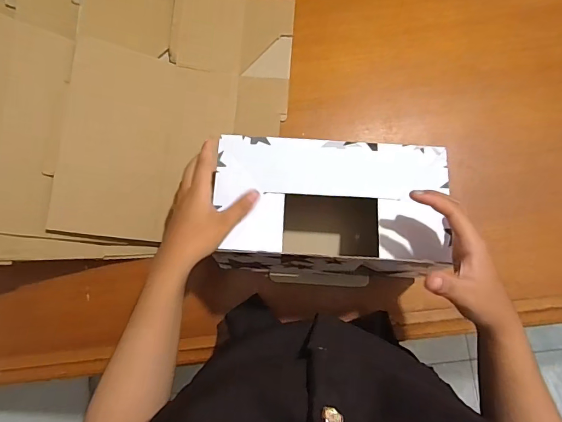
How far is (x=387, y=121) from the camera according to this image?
608mm

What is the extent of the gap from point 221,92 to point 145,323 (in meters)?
0.368

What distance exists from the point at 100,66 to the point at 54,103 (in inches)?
3.37

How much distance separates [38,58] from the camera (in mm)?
505

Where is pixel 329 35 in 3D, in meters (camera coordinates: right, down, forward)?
(0.077, -0.279, 0.637)

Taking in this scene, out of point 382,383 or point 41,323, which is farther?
point 41,323

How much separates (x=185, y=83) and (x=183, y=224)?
282 millimetres

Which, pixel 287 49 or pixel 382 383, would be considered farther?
pixel 287 49

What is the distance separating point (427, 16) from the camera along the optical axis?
2.053 ft

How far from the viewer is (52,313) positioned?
56.1cm

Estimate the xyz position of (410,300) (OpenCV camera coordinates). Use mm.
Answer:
(186, 128, 575)

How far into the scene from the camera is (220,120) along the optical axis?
23.62 inches

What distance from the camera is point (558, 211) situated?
1.901 feet

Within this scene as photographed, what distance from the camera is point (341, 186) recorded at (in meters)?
0.480

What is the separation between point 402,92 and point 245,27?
0.868 feet

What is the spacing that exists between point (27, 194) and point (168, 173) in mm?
182

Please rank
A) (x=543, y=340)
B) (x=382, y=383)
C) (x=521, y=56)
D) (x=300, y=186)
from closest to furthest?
(x=382, y=383) < (x=300, y=186) < (x=521, y=56) < (x=543, y=340)

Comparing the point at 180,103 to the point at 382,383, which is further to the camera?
the point at 180,103

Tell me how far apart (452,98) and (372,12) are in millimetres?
184

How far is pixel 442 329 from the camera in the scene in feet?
1.770

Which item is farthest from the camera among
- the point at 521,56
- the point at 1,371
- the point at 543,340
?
the point at 543,340

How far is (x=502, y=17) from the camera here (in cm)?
63.3

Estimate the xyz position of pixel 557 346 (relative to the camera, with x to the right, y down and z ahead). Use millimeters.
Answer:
(836, 407, 1222)
